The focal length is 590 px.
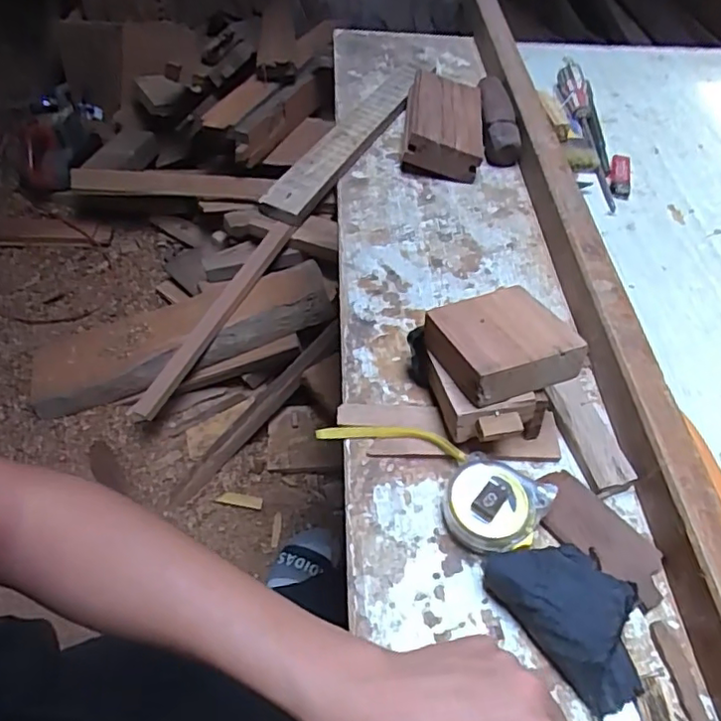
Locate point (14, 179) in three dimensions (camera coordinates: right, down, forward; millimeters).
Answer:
(-1062, -556, 1802)

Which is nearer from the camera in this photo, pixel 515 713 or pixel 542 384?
pixel 515 713

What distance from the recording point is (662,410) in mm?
455

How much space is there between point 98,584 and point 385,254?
410mm

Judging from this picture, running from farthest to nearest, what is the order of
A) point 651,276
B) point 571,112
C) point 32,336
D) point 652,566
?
point 32,336 → point 571,112 → point 651,276 → point 652,566

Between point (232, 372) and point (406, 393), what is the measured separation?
2.863 ft

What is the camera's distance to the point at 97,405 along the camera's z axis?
51.38 inches

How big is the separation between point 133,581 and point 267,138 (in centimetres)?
133.2

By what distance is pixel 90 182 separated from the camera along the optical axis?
5.183 ft

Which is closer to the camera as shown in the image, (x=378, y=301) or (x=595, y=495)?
(x=595, y=495)

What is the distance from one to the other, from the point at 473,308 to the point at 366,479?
161mm

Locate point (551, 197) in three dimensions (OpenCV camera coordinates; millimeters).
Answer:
(203, -173, 623)

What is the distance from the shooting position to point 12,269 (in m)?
1.607

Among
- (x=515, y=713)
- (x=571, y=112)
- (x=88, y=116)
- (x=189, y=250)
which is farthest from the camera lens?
(x=88, y=116)

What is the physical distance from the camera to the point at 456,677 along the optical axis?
323mm

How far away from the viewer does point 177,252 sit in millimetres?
1609

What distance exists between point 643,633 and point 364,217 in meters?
0.467

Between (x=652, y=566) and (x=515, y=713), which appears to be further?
(x=652, y=566)

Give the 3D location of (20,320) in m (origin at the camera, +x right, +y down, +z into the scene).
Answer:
(-0.852, -0.101, 1.471)

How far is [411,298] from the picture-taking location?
0.584 meters

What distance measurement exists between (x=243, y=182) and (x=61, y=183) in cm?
56.1

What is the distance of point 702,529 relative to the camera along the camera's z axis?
0.400 m

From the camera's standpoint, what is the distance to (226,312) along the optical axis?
1.323m
